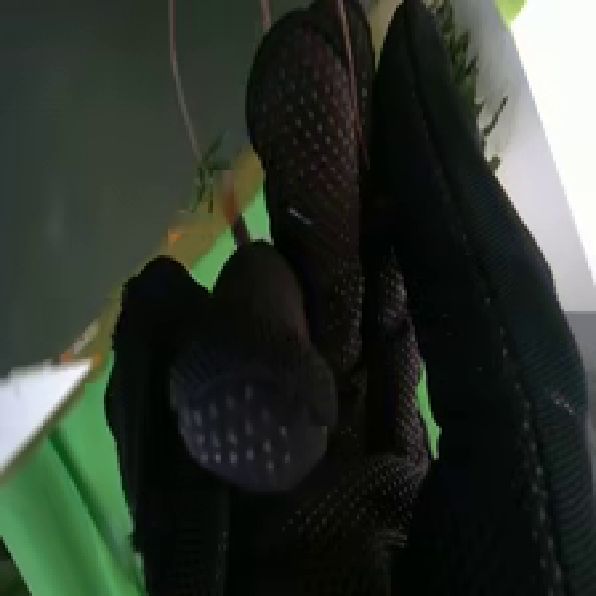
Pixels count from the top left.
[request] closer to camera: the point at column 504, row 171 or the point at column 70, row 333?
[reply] the point at column 70, row 333
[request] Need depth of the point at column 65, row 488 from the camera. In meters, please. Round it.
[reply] 1.17 m
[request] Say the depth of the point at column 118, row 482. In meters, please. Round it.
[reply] 1.20 m
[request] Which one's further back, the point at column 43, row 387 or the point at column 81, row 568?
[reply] the point at column 81, row 568
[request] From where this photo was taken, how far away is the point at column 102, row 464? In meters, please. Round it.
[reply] 1.19 m
